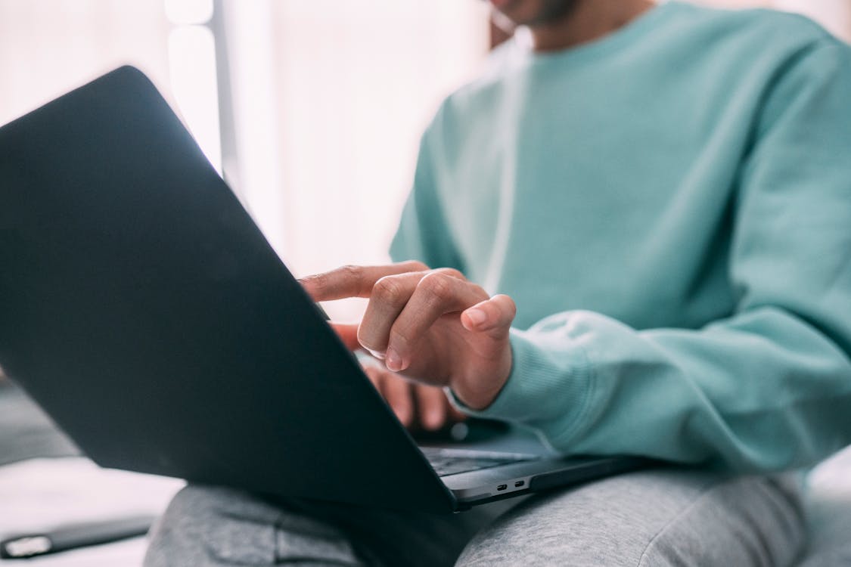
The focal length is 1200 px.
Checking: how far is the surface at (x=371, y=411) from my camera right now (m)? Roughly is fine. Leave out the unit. 0.64
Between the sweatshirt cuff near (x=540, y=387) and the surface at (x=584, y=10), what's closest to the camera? sweatshirt cuff near (x=540, y=387)
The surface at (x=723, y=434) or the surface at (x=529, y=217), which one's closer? surface at (x=723, y=434)
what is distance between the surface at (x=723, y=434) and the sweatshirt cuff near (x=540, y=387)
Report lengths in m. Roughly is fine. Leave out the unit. 0.14
